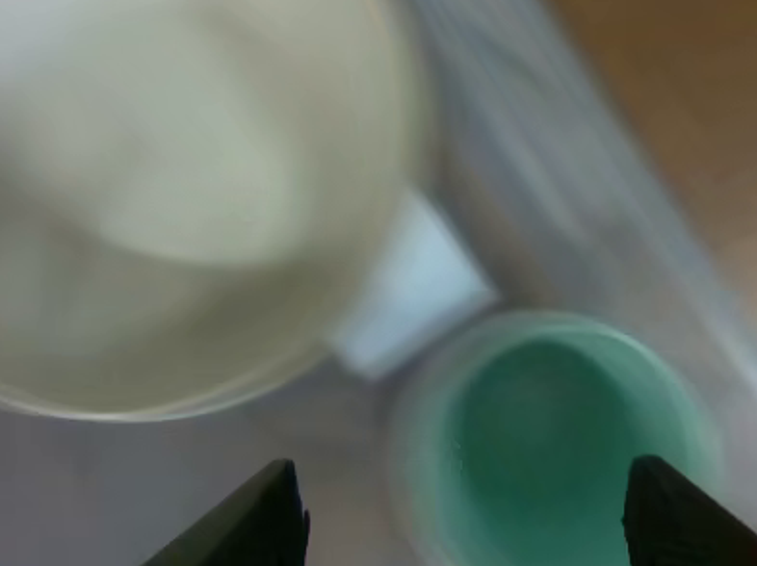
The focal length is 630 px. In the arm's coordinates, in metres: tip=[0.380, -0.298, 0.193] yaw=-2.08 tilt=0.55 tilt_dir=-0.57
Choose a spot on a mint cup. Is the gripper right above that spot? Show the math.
Mint cup: pixel (544, 401)
Where the gripper would land: (452, 380)
Gap right in the picture ≈ 0.043 m
Gap up in the picture ≈ -0.009 m
Picture right, in the arm's axes = (cos(yaw), sin(yaw)) = (cos(-2.08), sin(-2.08)) = (-0.487, -0.873)
Picture up, in the arm's axes = (-sin(yaw), cos(yaw)) = (0.873, -0.487)
Move = gap right * picture right + gap up * picture up = 0.043 * (-0.487, -0.873) + (-0.009) * (0.873, -0.487) = (-0.029, -0.033) m
Goal = tip + move = (0.380, -0.298) + (-0.029, -0.033) = (0.351, -0.331) m
Length of the move = sqrt((-0.029)^2 + (-0.033)^2) = 0.044 m
Lined up (within 0.02 m)? 0.044 >= 0.02, so no
